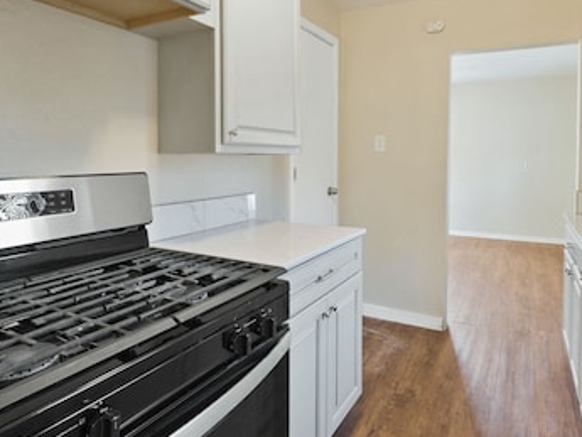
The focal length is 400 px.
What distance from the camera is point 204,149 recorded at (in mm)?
1536

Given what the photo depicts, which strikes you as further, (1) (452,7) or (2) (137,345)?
(1) (452,7)

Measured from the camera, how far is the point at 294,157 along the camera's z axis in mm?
2535

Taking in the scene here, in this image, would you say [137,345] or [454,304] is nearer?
[137,345]

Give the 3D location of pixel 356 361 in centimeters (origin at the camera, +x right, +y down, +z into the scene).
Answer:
(32, 65, 196)

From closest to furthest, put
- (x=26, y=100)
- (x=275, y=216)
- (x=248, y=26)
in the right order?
(x=26, y=100)
(x=248, y=26)
(x=275, y=216)

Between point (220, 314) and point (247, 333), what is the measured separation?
0.35 ft

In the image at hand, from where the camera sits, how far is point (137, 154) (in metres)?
1.58

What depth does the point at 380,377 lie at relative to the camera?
2.33 metres

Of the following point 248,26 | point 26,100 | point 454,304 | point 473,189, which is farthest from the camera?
point 473,189

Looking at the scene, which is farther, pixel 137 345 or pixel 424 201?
pixel 424 201

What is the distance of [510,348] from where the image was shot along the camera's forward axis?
8.48ft

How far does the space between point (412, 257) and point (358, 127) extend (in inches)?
41.4

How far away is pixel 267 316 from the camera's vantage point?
3.77 ft

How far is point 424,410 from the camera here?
203cm

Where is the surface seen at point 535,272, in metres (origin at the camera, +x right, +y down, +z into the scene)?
(2.58, 0.54, 4.11)

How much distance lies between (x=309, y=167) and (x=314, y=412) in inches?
60.9

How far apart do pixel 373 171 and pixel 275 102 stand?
1457 mm

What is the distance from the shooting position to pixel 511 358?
2.46m

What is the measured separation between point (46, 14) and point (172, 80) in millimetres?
451

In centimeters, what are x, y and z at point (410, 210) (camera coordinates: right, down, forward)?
(89, -8, 290)

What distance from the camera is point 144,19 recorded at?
4.59ft

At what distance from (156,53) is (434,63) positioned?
1938mm
